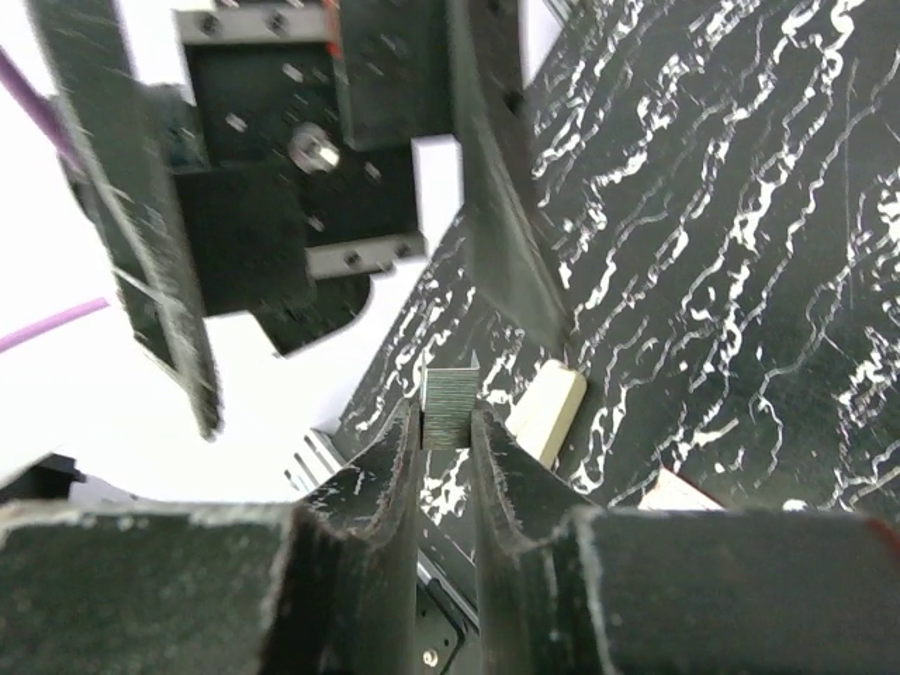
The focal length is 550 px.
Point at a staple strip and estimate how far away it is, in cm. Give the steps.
Pixel: (452, 405)
Edge pixels: (449, 369), (449, 449)
Size in pixels = 449 - 369 = 80 px
Actual size ≈ 2.0 cm
Depth = focal length × actual size / size in pixels = 550 × 2.0 / 80 = 13.8 cm
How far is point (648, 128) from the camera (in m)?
0.592
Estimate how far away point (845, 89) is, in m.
0.460
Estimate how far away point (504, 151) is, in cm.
16.5
